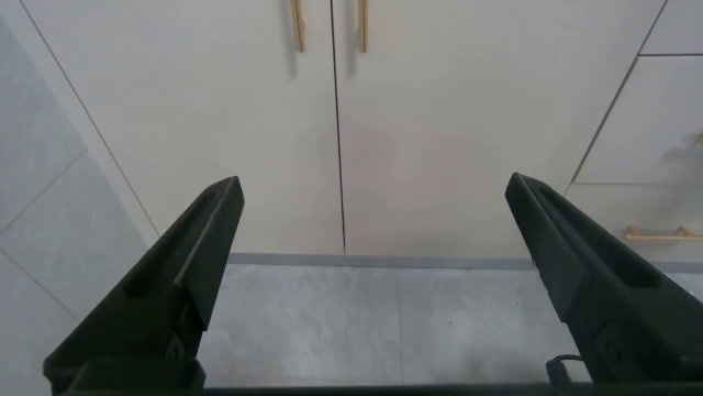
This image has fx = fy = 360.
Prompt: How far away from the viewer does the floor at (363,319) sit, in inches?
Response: Depth: 31.1 inches.

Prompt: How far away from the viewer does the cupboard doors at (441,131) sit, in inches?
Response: Depth: 22.4 inches.

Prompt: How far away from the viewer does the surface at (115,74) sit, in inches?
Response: Depth: 20.6 inches.

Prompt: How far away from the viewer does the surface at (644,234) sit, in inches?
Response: Depth: 28.8 inches.

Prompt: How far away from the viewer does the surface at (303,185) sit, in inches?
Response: Depth: 26.0 inches.

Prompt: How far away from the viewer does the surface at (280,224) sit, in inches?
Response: Depth: 28.8 inches.

